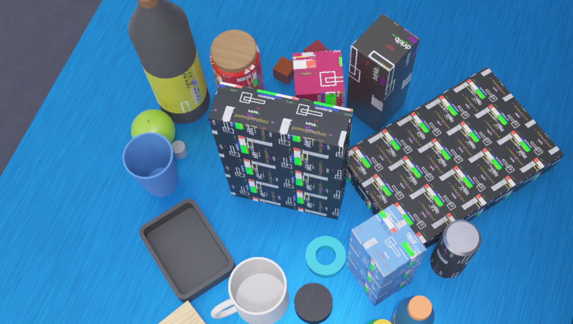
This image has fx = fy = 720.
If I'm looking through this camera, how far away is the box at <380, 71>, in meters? Looks like 1.045m.
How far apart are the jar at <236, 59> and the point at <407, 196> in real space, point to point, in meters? That's roughly 0.343m.
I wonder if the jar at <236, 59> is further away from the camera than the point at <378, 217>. yes
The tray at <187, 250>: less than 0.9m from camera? no
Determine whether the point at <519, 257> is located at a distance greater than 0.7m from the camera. yes
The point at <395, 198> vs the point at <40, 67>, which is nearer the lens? the point at <395, 198>
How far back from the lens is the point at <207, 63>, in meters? The camera is 1.284m from the point at <207, 63>.
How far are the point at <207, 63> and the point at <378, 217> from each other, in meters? Straight line: 0.486m.
